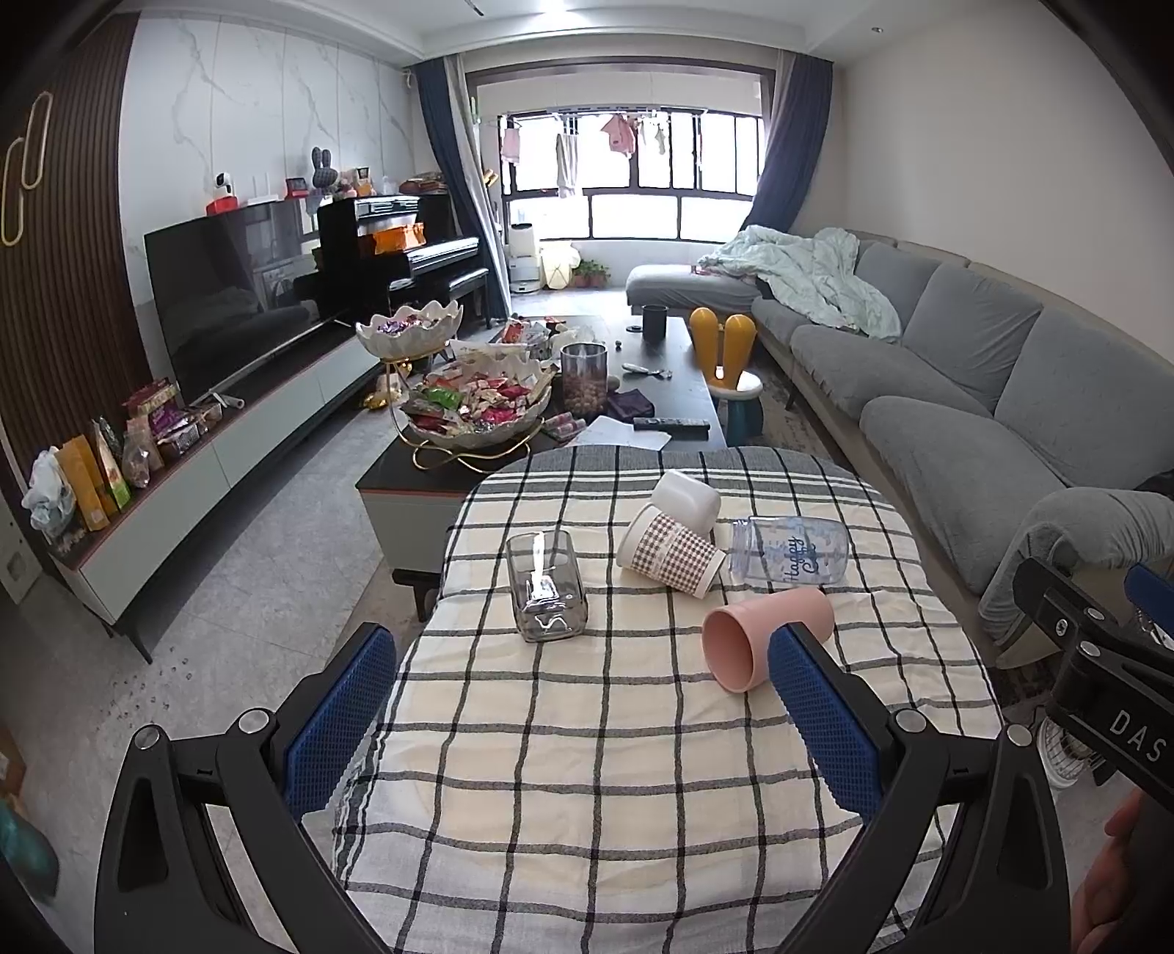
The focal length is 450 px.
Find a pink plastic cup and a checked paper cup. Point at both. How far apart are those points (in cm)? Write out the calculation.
Pink plastic cup: at (731, 654), depth: about 35.0 cm
Checked paper cup: at (658, 548), depth: about 41.5 cm
Offset in the image plane: about 10.1 cm
Depth offset = 41.5 - 35.0 = 6.5 cm
Straight-line distance = sqrt(offset in the image plane^2 + depth offset^2) = sqrt(10.1^2 + 6.5^2) = 12.0 cm
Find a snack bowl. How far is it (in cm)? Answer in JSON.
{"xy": [434, 323], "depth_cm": 66.0}
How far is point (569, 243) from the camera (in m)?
4.177
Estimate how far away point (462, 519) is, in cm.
53.7
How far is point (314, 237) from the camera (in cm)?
180.2
